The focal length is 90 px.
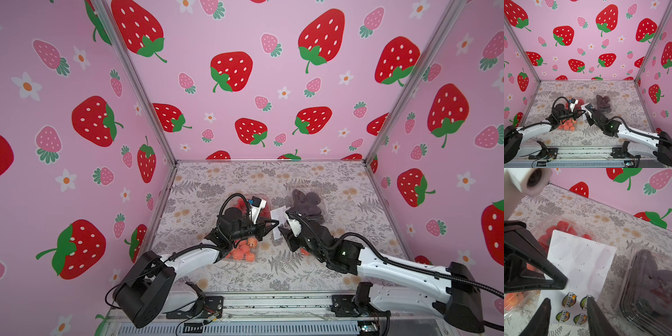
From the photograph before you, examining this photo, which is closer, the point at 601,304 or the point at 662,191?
the point at 601,304

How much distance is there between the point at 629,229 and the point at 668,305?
31.9cm

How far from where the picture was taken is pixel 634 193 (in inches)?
20.15

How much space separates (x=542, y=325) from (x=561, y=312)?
60 mm

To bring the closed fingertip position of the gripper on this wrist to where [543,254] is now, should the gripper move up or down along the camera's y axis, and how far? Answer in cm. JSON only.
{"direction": "up", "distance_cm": 4.6}

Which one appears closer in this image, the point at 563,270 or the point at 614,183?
the point at 563,270

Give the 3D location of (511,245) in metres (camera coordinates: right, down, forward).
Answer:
(-0.069, -0.006, 0.073)

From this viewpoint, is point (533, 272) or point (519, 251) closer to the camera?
point (519, 251)

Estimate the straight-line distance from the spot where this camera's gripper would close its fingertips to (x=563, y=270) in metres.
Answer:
0.032

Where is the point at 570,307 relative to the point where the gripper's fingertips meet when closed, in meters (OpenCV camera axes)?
(-0.003, 0.017, 0.026)

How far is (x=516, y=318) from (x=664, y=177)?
69.0cm

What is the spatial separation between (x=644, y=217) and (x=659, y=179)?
0.515 feet

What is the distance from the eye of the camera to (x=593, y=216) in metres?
0.501

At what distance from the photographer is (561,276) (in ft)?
0.330

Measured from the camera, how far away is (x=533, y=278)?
10.4 centimetres

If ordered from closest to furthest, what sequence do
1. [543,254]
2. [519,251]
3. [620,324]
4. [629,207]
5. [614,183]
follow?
[519,251]
[543,254]
[620,324]
[614,183]
[629,207]

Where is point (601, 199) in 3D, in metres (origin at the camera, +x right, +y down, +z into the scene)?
(0.074, -0.295, 0.597)

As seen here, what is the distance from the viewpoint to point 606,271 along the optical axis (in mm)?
117

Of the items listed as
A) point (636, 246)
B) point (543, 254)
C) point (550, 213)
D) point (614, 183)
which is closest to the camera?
point (543, 254)

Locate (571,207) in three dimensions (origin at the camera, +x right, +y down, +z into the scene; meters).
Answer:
(-0.097, -0.232, 0.517)

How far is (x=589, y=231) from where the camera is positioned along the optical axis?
17.00 inches

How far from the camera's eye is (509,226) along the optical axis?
87 millimetres

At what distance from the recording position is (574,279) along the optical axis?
0.360ft

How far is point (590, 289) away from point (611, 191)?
1.862ft

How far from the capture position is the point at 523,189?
0.236 feet

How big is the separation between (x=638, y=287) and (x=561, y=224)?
0.276 meters

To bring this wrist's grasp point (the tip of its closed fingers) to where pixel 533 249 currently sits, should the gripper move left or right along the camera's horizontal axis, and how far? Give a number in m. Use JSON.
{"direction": "left", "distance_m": 0.038}
